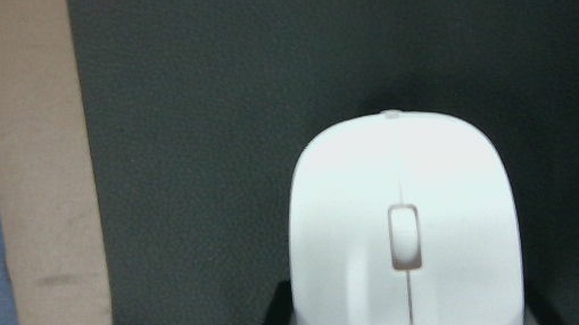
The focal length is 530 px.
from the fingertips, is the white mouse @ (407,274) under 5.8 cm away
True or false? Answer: true
